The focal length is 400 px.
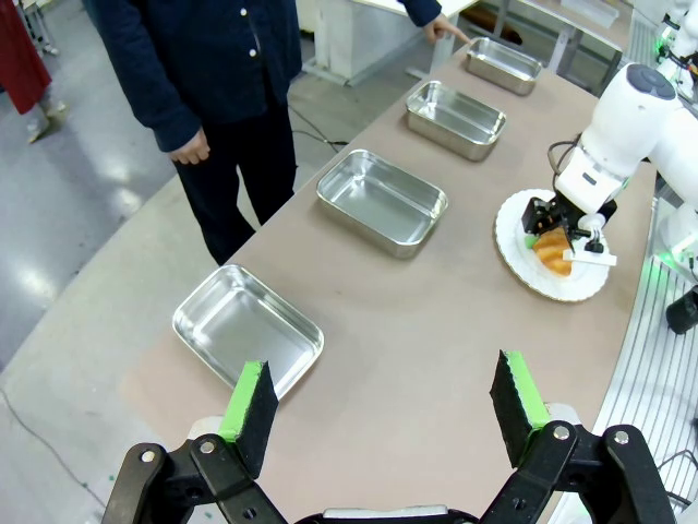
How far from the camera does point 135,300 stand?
1.54m

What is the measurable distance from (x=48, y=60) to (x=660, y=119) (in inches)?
176.11

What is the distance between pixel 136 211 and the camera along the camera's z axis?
177.3 centimetres

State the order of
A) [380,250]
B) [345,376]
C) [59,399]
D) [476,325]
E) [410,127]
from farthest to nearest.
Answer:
[59,399], [410,127], [380,250], [476,325], [345,376]

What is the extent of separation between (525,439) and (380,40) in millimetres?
2518

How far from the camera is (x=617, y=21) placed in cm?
133.0

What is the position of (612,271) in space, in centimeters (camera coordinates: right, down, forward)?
(47.2, 0.6, 60.0)

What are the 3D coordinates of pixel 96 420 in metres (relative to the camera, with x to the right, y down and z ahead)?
(-1.012, 0.613, 1.277)

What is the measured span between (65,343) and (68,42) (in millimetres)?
3425

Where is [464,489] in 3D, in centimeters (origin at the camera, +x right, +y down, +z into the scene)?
(14.7, 28.3, 43.7)

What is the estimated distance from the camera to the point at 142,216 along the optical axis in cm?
175.7

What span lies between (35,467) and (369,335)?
166.8 cm

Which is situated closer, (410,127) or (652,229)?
(410,127)

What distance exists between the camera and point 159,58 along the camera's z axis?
0.62m

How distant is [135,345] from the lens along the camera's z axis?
1.45m

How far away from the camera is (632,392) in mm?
630

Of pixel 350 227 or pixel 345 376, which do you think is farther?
pixel 350 227

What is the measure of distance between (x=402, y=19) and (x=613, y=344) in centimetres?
239.4

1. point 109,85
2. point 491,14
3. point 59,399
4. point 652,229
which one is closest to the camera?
point 652,229

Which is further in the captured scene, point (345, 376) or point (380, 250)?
point (380, 250)

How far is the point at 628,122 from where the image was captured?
35.1 centimetres

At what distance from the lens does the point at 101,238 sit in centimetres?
169.3

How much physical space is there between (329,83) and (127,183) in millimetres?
1320
